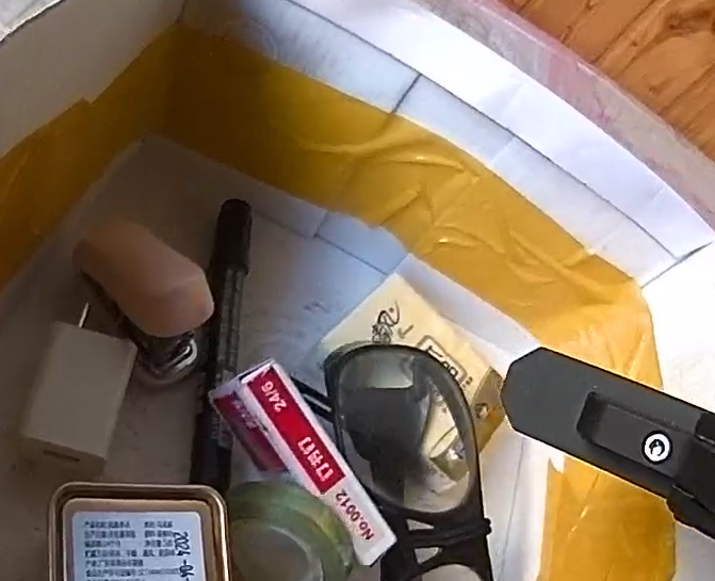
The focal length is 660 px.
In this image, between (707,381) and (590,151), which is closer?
(707,381)

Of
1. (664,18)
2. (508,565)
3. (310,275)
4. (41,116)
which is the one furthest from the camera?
(664,18)

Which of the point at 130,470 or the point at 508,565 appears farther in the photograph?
the point at 508,565

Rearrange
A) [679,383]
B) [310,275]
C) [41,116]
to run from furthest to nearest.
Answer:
[310,275] → [679,383] → [41,116]

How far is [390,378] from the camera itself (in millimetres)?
234

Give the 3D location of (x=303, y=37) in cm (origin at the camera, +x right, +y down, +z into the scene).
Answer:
(-1.9, -9.2, 22.5)

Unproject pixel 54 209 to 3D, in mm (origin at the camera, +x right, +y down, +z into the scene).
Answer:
(-104, -33, 213)

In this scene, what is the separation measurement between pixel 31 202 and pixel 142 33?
0.067m

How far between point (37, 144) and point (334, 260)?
148 millimetres

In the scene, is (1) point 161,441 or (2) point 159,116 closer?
(1) point 161,441

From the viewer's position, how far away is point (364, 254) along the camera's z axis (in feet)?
0.962

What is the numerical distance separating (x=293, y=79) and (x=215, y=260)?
0.077 meters

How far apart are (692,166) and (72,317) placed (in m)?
0.582

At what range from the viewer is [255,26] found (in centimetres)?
22.5

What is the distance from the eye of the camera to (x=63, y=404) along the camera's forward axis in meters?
0.187

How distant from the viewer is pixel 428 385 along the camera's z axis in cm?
23.9

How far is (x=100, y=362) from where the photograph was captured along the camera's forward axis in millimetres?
200

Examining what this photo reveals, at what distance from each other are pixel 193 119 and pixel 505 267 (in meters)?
0.144

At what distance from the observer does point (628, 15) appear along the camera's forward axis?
22.07 inches

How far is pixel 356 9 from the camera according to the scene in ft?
0.699

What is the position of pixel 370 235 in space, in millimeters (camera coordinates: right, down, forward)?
(6, -24, 287)

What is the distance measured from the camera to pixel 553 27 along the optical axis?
59.2 cm

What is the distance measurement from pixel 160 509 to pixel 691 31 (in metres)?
0.630
